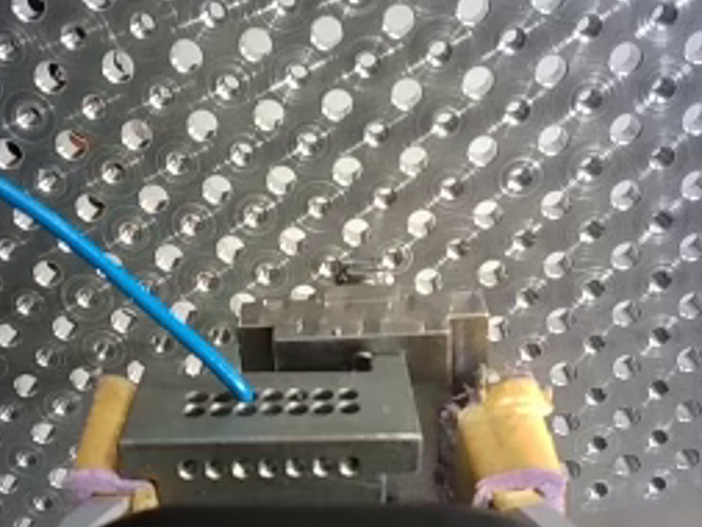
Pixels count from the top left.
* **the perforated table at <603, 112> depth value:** 27 cm
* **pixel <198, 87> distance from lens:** 26 cm
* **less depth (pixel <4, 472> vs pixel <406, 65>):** Pixel <406, 65>
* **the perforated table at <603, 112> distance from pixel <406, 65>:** 6 cm
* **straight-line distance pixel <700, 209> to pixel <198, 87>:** 17 cm
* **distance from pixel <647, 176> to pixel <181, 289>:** 16 cm
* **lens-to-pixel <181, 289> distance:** 29 cm
